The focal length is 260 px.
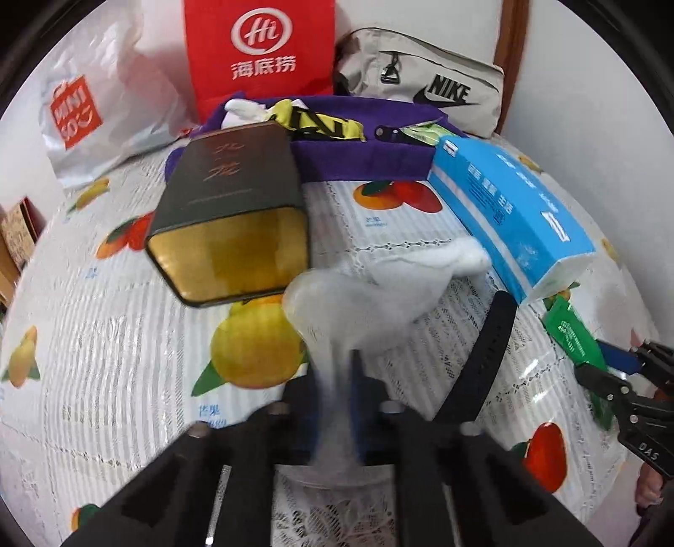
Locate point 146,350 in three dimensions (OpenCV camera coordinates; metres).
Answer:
(-0.111, 0.035, 0.122)

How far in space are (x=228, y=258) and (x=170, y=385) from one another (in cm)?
7.5

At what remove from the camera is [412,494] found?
4.4 centimetres

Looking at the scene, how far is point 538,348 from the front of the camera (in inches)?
5.25

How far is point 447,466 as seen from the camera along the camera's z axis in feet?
0.201

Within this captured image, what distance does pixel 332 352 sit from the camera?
12.4cm

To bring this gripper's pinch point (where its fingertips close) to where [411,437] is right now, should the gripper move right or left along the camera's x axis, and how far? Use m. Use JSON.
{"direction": "right", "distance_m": 0.023}

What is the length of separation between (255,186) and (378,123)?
0.316 m

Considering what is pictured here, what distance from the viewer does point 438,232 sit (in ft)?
0.631

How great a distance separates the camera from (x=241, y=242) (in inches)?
4.36

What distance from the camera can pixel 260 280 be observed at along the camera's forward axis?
0.453 ft

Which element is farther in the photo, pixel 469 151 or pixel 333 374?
pixel 469 151

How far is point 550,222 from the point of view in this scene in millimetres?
124

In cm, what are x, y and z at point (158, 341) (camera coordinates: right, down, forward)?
(-10.3, 2.9, 12.6)

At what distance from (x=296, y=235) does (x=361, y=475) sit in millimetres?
115

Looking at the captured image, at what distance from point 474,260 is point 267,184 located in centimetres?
13.5

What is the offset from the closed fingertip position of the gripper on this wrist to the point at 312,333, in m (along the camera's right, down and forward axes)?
(-0.010, -0.014, -0.001)

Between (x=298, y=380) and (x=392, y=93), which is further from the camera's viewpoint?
(x=392, y=93)

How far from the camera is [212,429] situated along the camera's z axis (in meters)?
0.066

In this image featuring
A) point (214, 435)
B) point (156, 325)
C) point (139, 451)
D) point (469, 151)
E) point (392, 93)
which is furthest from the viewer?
point (392, 93)

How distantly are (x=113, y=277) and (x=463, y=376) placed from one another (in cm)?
25.0

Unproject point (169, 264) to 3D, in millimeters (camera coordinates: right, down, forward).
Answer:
(-80, -13, 108)

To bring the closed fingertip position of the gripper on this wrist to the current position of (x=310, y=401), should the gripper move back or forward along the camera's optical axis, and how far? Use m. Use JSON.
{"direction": "back", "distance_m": 0.045}

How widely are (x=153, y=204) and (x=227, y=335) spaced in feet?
0.568

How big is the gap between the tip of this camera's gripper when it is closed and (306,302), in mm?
33

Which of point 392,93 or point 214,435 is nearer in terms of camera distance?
point 214,435

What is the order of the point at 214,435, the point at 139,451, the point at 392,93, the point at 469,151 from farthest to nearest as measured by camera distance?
the point at 392,93 > the point at 469,151 > the point at 139,451 > the point at 214,435
